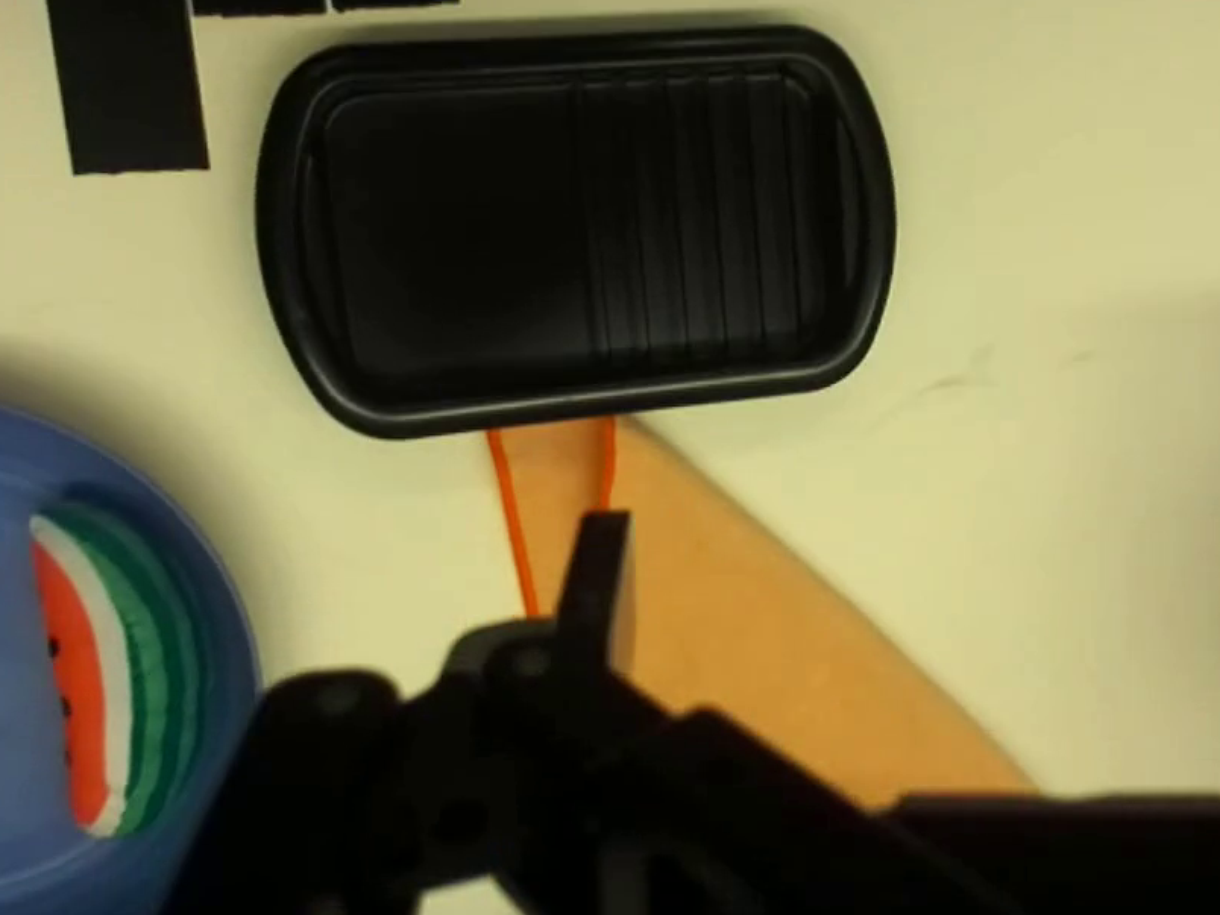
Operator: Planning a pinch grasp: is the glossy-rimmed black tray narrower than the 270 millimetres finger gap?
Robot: Yes.
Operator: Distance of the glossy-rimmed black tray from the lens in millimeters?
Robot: About 467 millimetres.
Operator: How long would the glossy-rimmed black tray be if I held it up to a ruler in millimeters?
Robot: About 261 millimetres.
